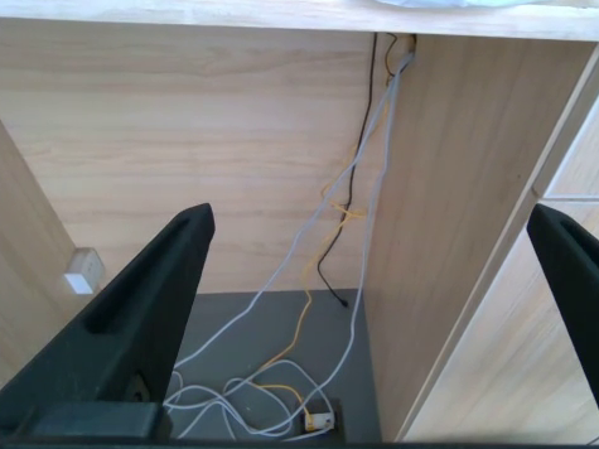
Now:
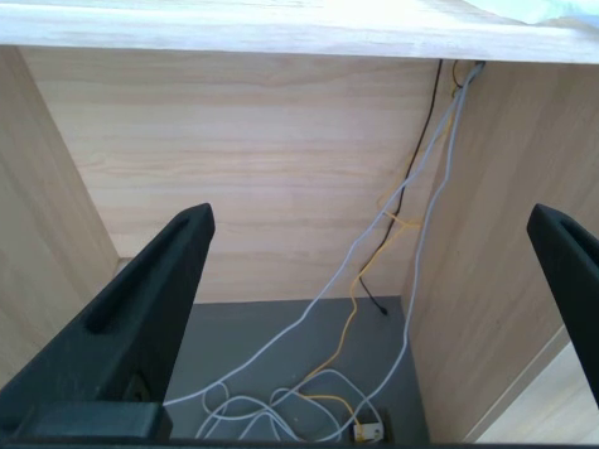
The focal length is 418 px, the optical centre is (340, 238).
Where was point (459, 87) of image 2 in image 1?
[392, 76]
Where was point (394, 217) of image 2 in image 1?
[342, 208]
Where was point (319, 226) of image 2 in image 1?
[272, 217]
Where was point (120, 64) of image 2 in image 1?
[54, 53]
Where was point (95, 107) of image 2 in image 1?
[34, 95]
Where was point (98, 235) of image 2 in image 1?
[50, 223]
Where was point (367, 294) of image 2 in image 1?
[326, 287]
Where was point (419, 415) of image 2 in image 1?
[371, 407]
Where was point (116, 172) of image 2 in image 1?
[63, 160]
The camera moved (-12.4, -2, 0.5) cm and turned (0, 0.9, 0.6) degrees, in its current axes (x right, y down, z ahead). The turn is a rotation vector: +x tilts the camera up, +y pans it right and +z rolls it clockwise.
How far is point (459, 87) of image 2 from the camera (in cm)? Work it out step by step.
Same point in image 1: (392, 76)
Lens distortion: small
Corrected for the turn = (392, 76) rotated by (0, -0.9, -0.6) degrees = (384, 76)
Parallax in x = 384 − 459 = -75 px
Pixels from centre = 384 − 340 = 44 px
Depth = (focal length × move right − pixels from centre × move ahead) / parallax = (418 × (-12.4) − 44 × 0.5) / (-75) = (-5183.2 − 22) / (-75) = -5205.2 / (-75) = 69.4 cm
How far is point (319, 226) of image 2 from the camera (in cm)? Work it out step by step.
Same point in image 1: (272, 217)
Lens distortion: small
Corrected for the turn = (272, 217) rotated by (0, -0.9, -0.6) degrees = (265, 218)
Parallax in x = 265 − 319 = -54 px
Pixels from centre = 265 − 340 = -75 px
Depth = (focal length × move right − pixels from centre × move ahead) / parallax = (418 × (-12.4) − (-75) × 0.5) / (-54) = (-5183.2 − (-37.5)) / (-54) = -5145.7 / (-54) = 95.3 cm
